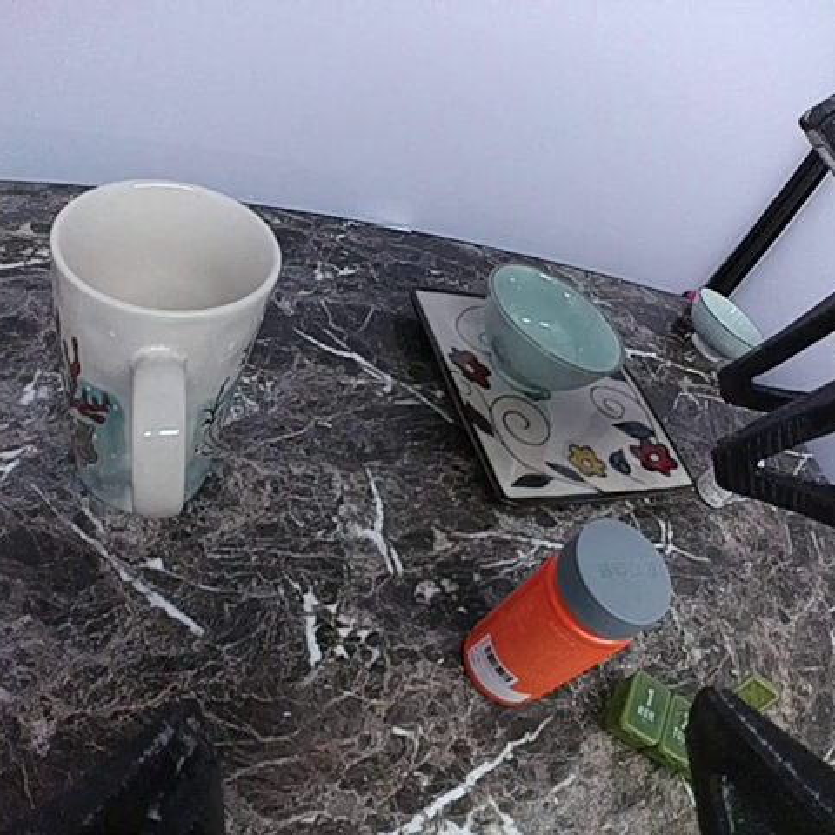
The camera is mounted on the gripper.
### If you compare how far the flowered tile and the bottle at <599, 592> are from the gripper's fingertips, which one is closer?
bottle

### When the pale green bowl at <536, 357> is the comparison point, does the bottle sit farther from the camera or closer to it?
closer

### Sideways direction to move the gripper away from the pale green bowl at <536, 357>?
left

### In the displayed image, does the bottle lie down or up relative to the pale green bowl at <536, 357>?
down

